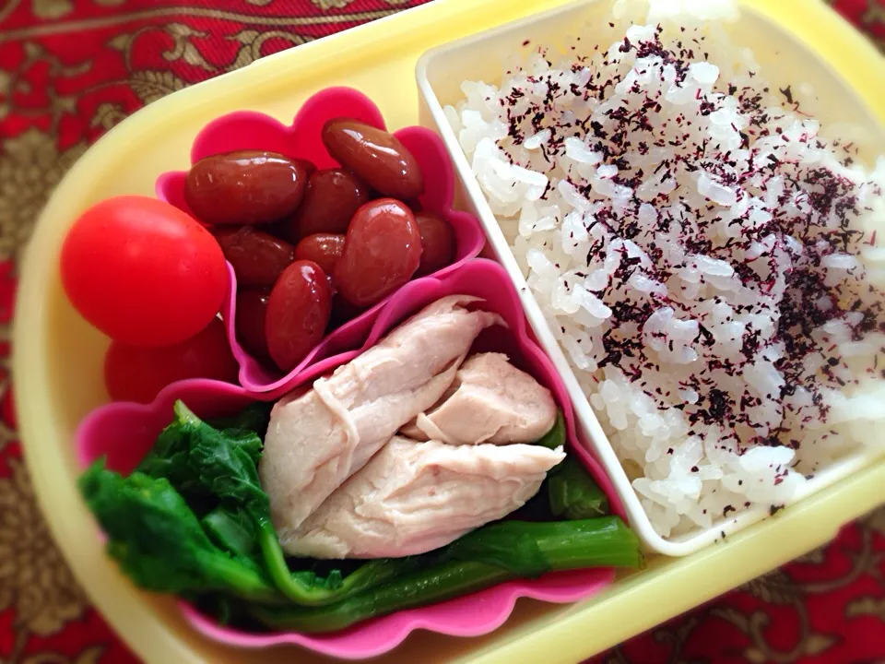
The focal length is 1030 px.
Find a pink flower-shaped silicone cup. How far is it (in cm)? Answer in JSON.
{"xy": [316, 151], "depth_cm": 20.0}
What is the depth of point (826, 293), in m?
0.193
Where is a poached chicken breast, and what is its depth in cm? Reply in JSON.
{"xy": [422, 497], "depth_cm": 16.7}
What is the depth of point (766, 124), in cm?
20.2
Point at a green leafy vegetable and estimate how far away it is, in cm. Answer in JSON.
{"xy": [251, 568], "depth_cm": 15.9}
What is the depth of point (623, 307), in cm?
18.6
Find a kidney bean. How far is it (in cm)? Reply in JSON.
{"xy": [245, 187], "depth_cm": 17.6}
